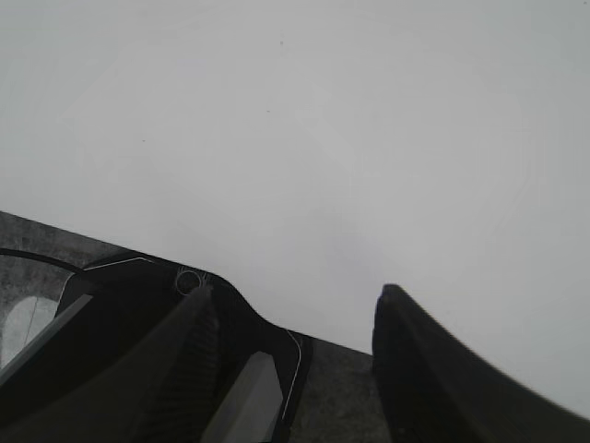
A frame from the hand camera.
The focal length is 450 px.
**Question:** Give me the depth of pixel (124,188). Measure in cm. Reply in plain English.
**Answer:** Around 36.3 cm.

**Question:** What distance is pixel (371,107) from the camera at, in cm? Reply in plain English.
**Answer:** Roughly 35.7 cm.

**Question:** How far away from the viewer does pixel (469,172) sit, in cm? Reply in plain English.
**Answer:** It's roughly 34.8 cm from the lens.

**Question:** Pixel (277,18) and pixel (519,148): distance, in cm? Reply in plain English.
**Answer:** I'd say 21.6 cm.

